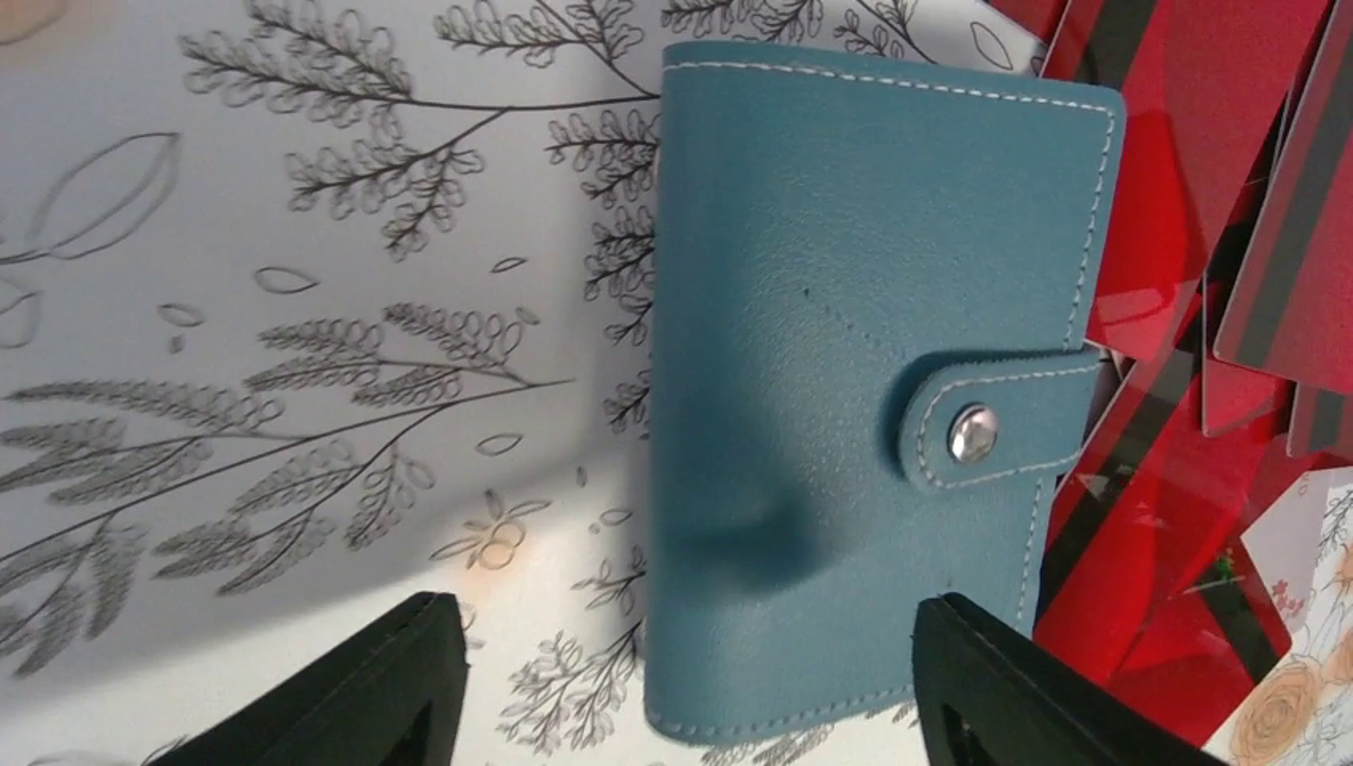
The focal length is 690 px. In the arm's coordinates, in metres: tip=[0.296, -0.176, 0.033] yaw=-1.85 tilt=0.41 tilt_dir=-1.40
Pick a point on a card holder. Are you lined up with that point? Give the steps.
Card holder: pixel (886, 190)
Going straight down, the gripper lands at: (667, 591)
Error right in the picture ≈ 0.032 m
Error up in the picture ≈ 0.058 m
Picture right, in the arm's axes = (cos(yaw), sin(yaw)) = (cos(-1.85), sin(-1.85)) = (-0.276, -0.961)
Picture up, in the arm's axes = (-sin(yaw), cos(yaw)) = (0.961, -0.276)
Move = error right · picture right + error up · picture up = 0.032 · (-0.276, -0.961) + 0.058 · (0.961, -0.276) = (0.047, -0.047) m
Target = tip + move = (0.296, -0.176) + (0.047, -0.047) = (0.343, -0.223) m
Length of the move = √(0.047² + (-0.047)²) = 0.066 m
Lined up (within 0.02 m)? 0.066 ≥ 0.02, so no
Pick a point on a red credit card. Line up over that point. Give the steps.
Red credit card: pixel (1285, 335)
Going straight down, the gripper lands at: (667, 591)
Error right in the picture ≈ 0.144 m
Error up in the picture ≈ 0.027 m
Picture right, in the arm's axes = (cos(yaw), sin(yaw)) = (cos(-1.85), sin(-1.85)) = (-0.276, -0.961)
Picture up, in the arm's axes = (-sin(yaw), cos(yaw)) = (0.961, -0.276)
Move = error right · picture right + error up · picture up = 0.144 · (-0.276, -0.961) + 0.027 · (0.961, -0.276) = (-0.014, -0.146) m
Target = tip + move = (0.296, -0.176) + (-0.014, -0.146) = (0.282, -0.322) m
Length of the move = √((-0.014)² + (-0.146)²) = 0.147 m
Lined up to begin with (within 0.02 m)? 0.147 ≥ 0.02, so no
